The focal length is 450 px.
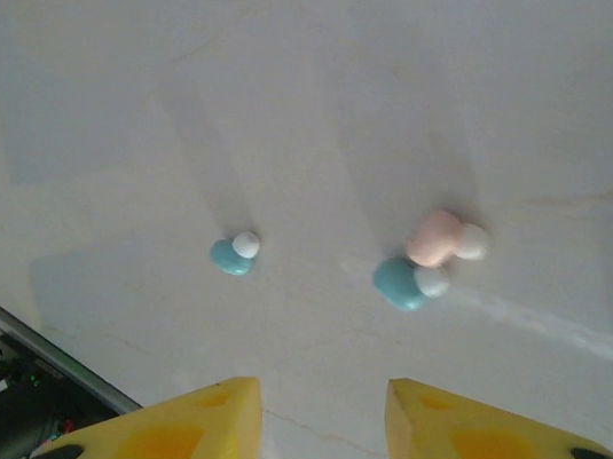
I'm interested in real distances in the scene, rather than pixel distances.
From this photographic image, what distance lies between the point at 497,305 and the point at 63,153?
280 mm

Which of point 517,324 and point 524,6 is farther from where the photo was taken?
point 517,324

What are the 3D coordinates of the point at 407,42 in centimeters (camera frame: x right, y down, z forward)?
(3.4, -6.3, 15.1)

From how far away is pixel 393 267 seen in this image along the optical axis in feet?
0.555

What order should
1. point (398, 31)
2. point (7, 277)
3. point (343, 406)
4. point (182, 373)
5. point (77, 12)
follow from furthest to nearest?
point (7, 277) > point (182, 373) > point (77, 12) > point (343, 406) > point (398, 31)

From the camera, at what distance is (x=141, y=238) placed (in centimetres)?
27.6

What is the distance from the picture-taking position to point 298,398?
0.234 metres

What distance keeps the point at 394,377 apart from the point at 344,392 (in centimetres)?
3.2

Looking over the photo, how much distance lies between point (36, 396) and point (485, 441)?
440 mm

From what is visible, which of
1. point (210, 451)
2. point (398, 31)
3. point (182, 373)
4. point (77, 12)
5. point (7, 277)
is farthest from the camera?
point (7, 277)

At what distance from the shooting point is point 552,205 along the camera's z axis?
0.453ft

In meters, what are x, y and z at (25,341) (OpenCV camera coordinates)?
(-0.278, 0.111, 0.447)

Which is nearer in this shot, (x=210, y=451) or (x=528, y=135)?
(x=210, y=451)

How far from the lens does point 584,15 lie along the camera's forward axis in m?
0.121

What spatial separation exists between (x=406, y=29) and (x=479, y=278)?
89 millimetres

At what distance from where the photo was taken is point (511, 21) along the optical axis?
13.1cm

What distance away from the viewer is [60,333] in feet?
1.283

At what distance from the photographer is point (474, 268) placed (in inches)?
6.24

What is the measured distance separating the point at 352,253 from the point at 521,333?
71mm

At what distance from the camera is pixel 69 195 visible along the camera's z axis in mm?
311

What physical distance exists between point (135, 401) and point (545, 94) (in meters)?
0.341

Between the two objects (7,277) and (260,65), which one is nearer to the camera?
(260,65)

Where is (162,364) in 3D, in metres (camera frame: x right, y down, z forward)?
(-0.098, 0.092, 0.306)
